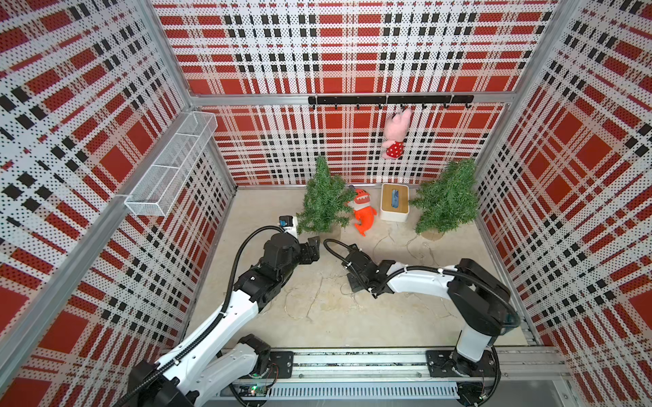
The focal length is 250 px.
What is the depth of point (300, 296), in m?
0.896
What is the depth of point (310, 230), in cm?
87.9
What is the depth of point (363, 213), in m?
1.074
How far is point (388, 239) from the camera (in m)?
1.046
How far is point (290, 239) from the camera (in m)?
0.597
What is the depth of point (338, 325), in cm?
82.5
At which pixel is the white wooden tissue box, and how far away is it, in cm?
(395, 206), 108.0 cm
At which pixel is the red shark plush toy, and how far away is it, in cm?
(365, 214), 107.7 cm
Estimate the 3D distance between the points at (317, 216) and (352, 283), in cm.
24.7
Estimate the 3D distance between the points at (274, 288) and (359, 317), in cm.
40.2
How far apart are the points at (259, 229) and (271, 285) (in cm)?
17.5
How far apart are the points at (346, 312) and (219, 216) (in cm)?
74.4
